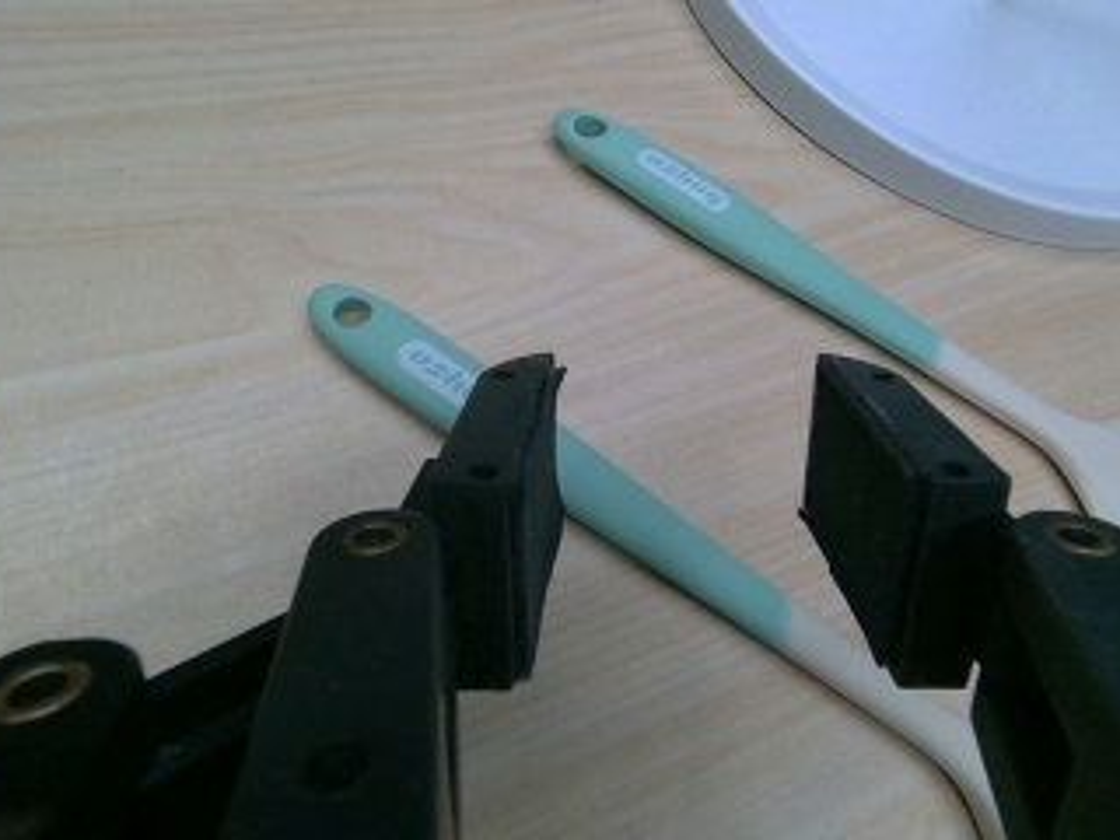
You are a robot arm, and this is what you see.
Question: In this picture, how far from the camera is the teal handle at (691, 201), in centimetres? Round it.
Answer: 18 centimetres

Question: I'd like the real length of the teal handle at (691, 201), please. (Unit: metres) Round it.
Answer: 0.11 metres

